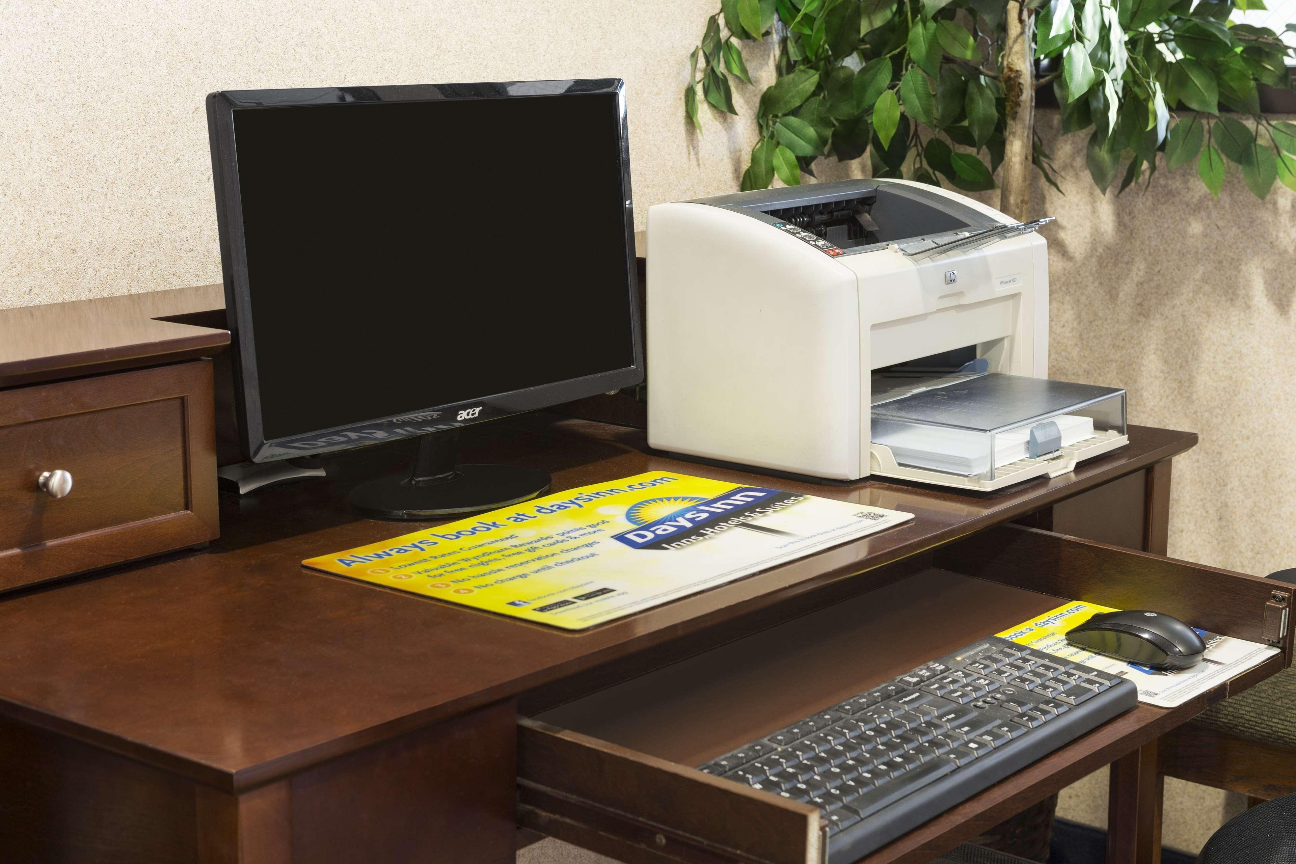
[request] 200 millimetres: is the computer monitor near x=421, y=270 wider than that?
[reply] yes
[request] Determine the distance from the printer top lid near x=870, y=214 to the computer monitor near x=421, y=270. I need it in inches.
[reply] 22.8 inches or so.
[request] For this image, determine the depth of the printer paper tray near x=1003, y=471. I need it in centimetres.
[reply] Roughly 180.5 centimetres.
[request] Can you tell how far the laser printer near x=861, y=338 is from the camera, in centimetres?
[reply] I'd estimate 180.6 centimetres.
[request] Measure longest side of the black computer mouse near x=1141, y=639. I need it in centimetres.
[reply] 11.1 centimetres or so.
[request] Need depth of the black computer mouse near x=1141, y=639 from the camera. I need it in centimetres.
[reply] Roughly 167.6 centimetres from the viewpoint.
